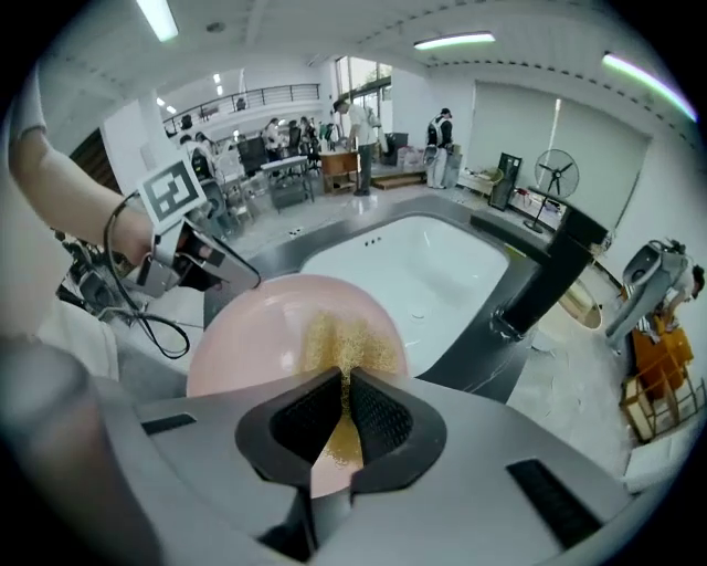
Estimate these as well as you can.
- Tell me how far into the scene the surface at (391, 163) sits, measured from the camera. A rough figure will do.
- 3.5 metres
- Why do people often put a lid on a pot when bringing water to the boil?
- A lid traps heat and steam, so the water boils sooner.
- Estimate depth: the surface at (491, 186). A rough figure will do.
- 2.5 metres
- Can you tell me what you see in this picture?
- A gripper is close to a round pink plate with a speckled gold patch, beside a white sink with a black faucet, while someone's arm and a device with a square marker are on the left and people are in the large room behind.
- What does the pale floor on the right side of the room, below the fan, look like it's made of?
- It looks like a hard, smooth material such as tile or polished concrete.
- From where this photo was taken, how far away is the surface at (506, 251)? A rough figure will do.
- 0.3 metres
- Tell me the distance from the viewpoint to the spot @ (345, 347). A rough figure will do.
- 0.1 metres
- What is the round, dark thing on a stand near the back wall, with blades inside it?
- A standing fan.
